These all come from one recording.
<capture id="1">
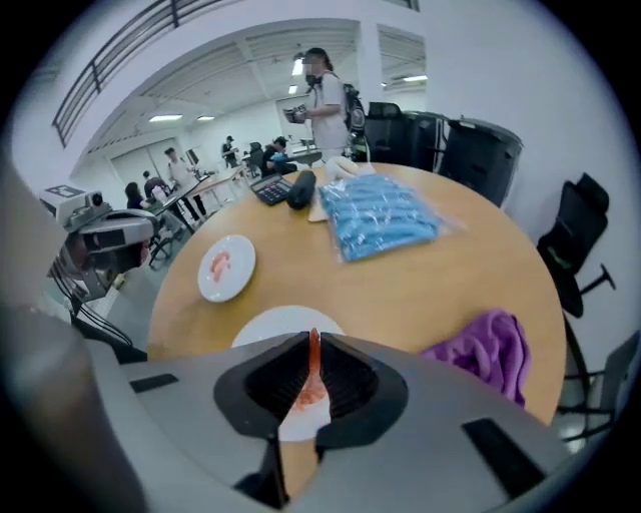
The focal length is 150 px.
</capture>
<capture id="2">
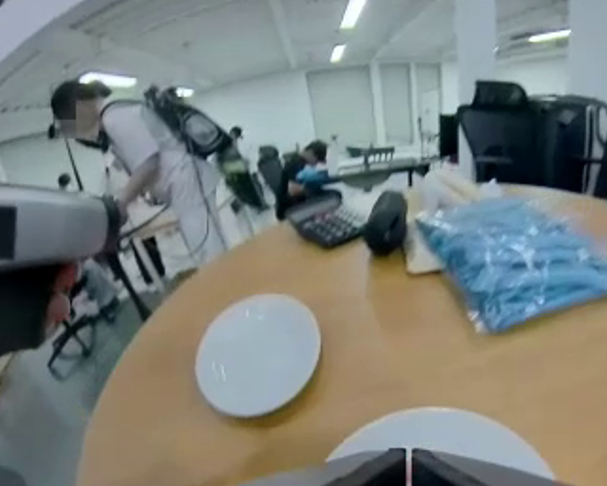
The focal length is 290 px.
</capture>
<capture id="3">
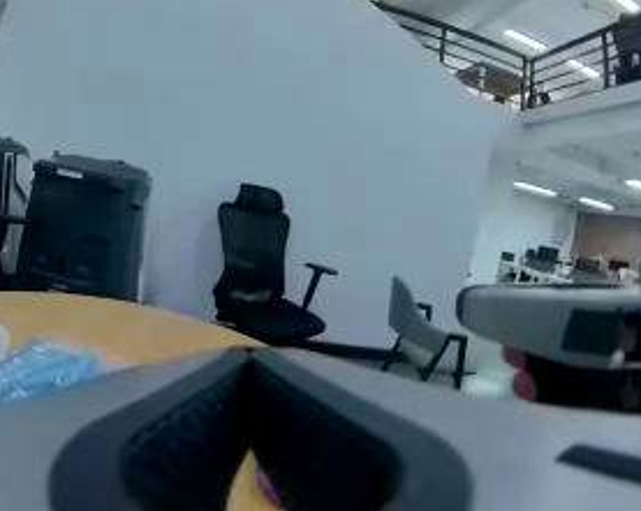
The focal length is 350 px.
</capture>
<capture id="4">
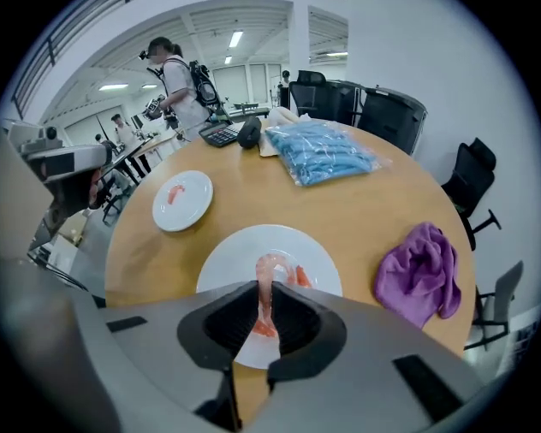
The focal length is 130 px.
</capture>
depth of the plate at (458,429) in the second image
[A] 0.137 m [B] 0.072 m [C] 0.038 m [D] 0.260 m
[A]
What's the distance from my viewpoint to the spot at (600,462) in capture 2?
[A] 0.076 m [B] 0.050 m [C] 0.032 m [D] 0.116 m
[A]
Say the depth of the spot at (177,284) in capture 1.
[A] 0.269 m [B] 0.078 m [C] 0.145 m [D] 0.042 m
[A]
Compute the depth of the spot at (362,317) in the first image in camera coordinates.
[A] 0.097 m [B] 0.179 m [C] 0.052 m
[B]
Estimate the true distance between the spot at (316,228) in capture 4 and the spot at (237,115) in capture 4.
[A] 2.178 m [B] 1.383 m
[A]
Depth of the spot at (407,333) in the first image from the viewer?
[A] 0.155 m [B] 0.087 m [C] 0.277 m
[A]
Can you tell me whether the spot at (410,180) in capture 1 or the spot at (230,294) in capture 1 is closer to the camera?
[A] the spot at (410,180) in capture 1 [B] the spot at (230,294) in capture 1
[B]
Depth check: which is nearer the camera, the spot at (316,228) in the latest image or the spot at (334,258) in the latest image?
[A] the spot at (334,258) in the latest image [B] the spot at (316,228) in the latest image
[A]
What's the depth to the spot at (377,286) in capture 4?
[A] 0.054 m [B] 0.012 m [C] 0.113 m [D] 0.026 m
[C]
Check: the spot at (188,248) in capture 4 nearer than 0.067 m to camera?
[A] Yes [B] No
[B]
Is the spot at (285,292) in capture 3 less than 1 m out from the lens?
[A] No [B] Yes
[A]
